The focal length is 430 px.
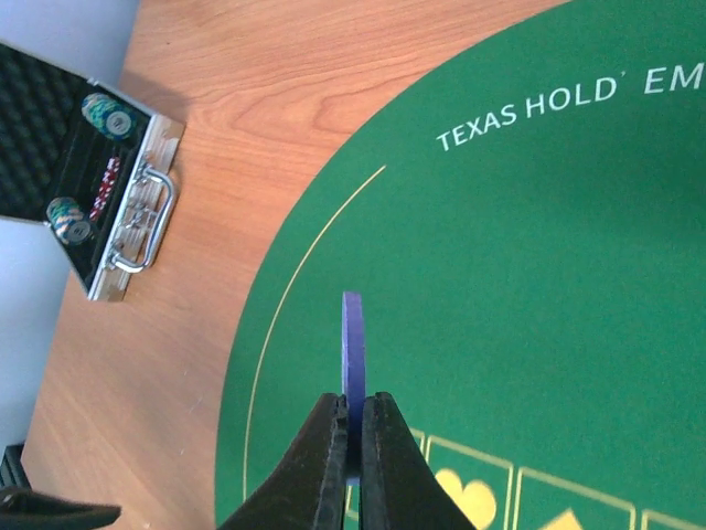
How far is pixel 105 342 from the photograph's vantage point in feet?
1.58

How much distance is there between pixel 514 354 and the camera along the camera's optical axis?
194 millimetres

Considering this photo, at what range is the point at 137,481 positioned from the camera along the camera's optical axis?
0.39m

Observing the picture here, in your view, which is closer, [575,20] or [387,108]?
[575,20]

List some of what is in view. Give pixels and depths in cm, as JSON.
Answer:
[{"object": "purple-blue chip", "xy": [351, 343], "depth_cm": 9.2}]

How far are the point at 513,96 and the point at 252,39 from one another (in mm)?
264

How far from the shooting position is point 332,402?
0.09 meters

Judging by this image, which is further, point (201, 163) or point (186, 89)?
point (186, 89)

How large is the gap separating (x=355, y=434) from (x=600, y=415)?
0.433ft

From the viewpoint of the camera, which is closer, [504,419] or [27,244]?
[504,419]

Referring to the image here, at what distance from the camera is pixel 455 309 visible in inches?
8.50

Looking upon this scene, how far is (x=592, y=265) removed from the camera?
0.18 m

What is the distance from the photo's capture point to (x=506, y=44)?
8.62 inches

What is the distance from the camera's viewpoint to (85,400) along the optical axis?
0.49 meters

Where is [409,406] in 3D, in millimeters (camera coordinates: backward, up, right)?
(-224, -75, 30)

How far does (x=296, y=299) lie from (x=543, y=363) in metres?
0.16

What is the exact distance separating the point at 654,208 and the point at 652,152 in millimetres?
23

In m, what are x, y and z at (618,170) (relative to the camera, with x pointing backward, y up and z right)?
(-0.178, 0.038, 0.111)
